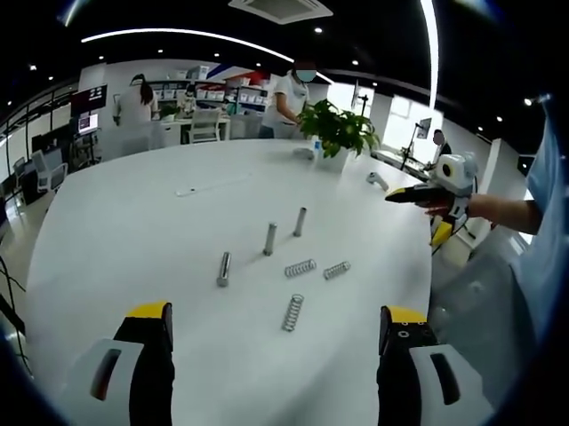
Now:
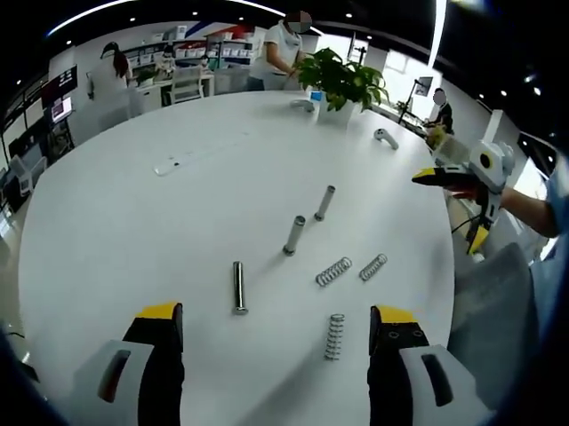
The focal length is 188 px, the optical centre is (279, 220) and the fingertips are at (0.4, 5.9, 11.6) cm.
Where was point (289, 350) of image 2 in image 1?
[255, 317]
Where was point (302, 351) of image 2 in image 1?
[266, 319]
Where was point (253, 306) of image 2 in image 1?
[233, 284]
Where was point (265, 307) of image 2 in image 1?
[242, 286]
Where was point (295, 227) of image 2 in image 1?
[270, 232]
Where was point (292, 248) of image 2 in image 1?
[270, 250]
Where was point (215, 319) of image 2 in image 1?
[202, 293]
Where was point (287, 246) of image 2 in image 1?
[266, 248]
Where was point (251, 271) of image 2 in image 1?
[236, 261]
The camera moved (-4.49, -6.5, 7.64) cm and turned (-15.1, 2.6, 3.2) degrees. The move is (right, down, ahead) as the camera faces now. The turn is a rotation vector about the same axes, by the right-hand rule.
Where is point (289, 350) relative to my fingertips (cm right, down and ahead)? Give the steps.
Match in image 1: (255, 317)
Lens distortion: too large to triangulate
Depth by eye ≈ 15.2 cm
Right of the camera ≈ 0.9 cm
Down from the camera ≈ 12.7 cm
From the fingertips = (right, down, depth) − fingertips = (0.9, 12.7, 15.2) − (0.4, 5.9, 11.6) = (0.5, 6.8, 3.6) cm
Is that point where the fingertips would close? no
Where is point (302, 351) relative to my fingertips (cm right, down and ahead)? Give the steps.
Match in image 1: (266, 319)
Lens distortion: too large to triangulate
Depth by eye ≈ 15.3 cm
Right of the camera ≈ 2.3 cm
Down from the camera ≈ 13.0 cm
From the fingertips = (right, down, depth) − fingertips = (2.3, 13.0, 15.3) − (0.4, 5.9, 11.6) = (1.9, 7.1, 3.7) cm
Is that point where the fingertips would close? no
